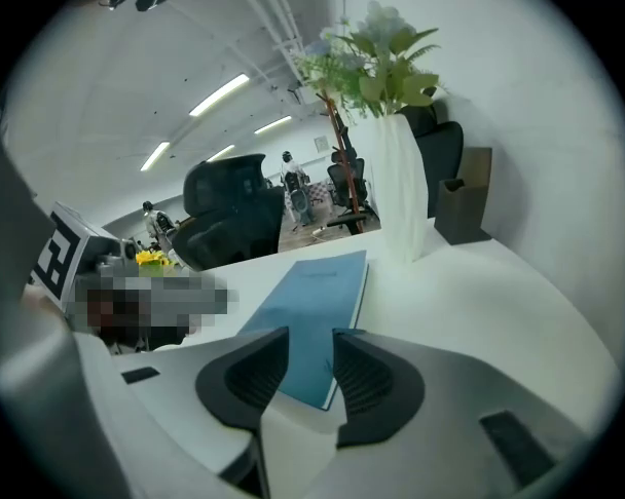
how much further back is the point at 267,189 compared to the point at 357,308
(in centimetres) Digits only.
40.6
whats closer to the camera the point at 212,288 or the point at 290,241
point at 212,288
how far the point at 267,189 from the point at 290,241
(in centimetres) Digits only.
217.2
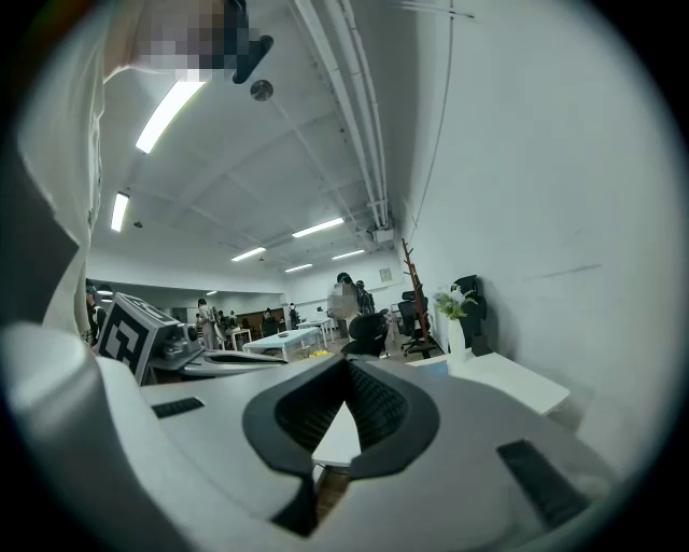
how much further back is the point at 367,285 compared to the point at 343,218
(in centimetres) Digits only.
212.0
whats closer to the camera the point at 341,175 or the point at 419,243
point at 419,243
how far the point at 341,175 from the point at 343,218
(in centimetres) Digits only.
89.4
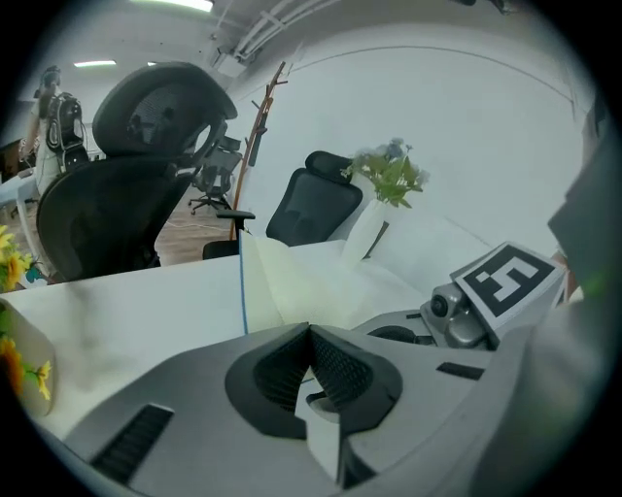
how much further back is the point at 334,242 compared to the point at 357,164
(in centimetres) Digits only.
21.6
whats closer to the camera the point at 415,330 or the point at 210,201
point at 415,330
how far the point at 282,161 from the point at 262,129
(in centimetres) Digits only.
41.7
